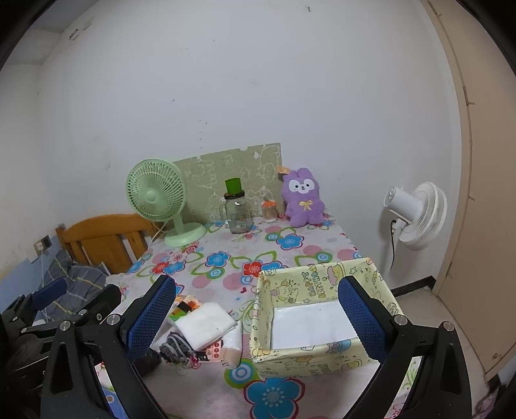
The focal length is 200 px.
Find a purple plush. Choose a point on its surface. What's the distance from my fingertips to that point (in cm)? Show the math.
Where the fingertips would meet: at (258, 275), depth ~ 12.9 cm
Purple plush: at (300, 190), depth ~ 66.5 cm
Ahead = object depth - fingertip depth = 66.5 - 12.9 = 53.6 cm
Right of the fingertips ~ 14.8 cm
Down from the fingertips ~ -14.2 cm
Straight-line distance = sqrt(ahead**2 + right**2 + down**2) = sqrt(53.6**2 + 14.8**2 + (-14.2)**2) = 57.4 cm
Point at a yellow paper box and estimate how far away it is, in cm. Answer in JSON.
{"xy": [310, 284], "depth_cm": 31.6}
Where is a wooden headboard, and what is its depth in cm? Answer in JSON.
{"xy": [97, 236], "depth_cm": 85.3}
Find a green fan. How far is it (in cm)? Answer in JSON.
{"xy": [156, 188], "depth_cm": 54.6}
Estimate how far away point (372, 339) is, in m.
0.06
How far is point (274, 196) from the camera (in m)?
0.79
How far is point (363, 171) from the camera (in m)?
0.72
